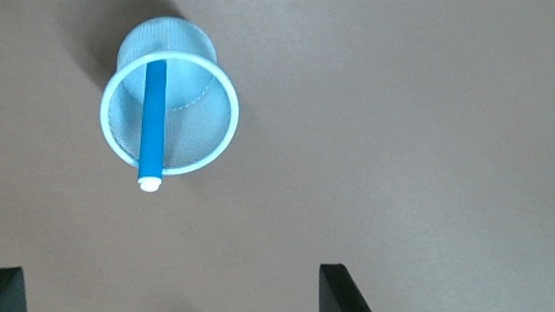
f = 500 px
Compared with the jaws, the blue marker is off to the left.
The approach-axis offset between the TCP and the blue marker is 6.6 inches.
